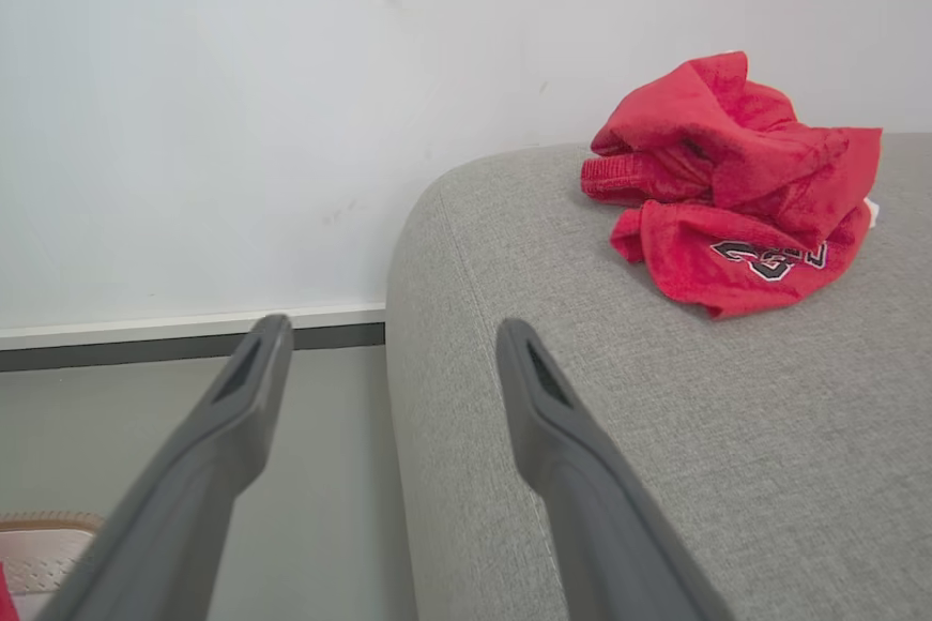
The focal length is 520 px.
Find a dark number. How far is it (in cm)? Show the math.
Position in the image: (770, 263)
Endpoints: (729, 260), (825, 262)
Size in pixels = √((825 - 729)² + (262 - 260)²) = 96 px
Real size ≈ 4.8 cm
Depth = focal length × real size / size in pixels = 520 × 4.8 / 96 = 26.0 cm
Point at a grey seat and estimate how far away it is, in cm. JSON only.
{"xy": [788, 462], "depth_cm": 18.3}
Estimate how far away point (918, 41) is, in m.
0.537
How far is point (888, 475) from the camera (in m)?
0.172
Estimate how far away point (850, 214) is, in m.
0.250
